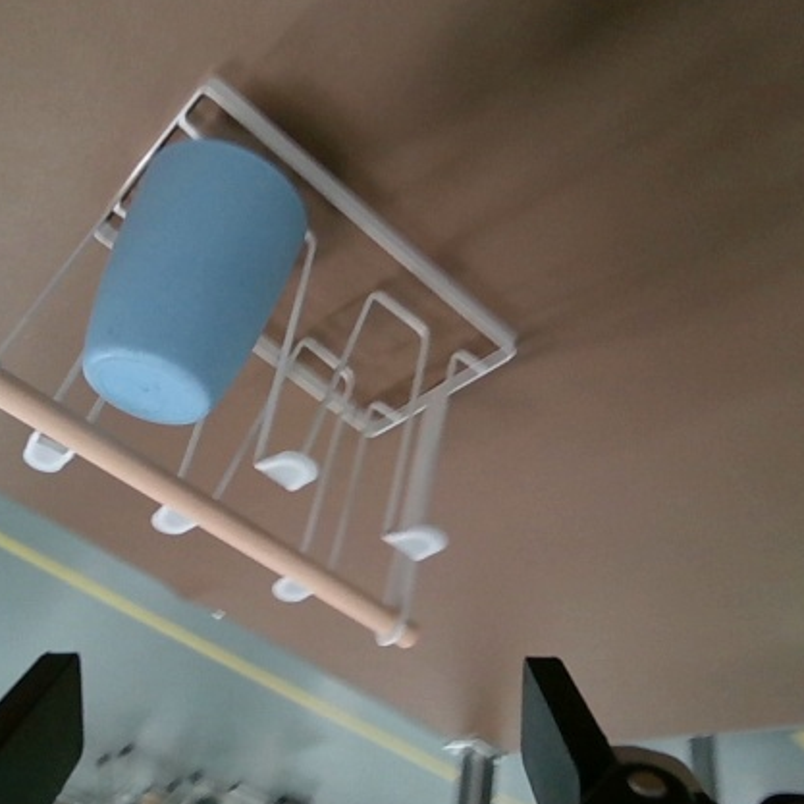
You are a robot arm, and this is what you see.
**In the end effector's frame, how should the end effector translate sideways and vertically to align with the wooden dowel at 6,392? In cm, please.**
left 12.7 centimeters, up 4.8 centimeters

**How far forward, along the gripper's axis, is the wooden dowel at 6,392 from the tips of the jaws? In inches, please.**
5.3 inches

